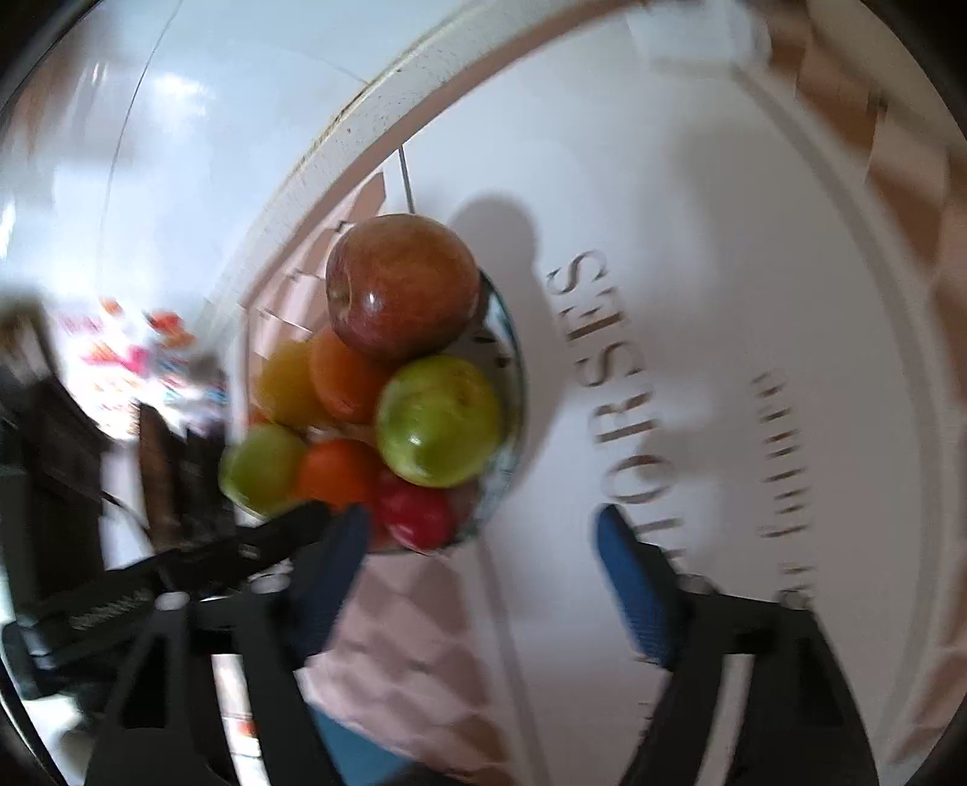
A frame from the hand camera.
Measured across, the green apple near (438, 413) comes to 5 cm.
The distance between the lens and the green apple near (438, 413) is 14 cm.
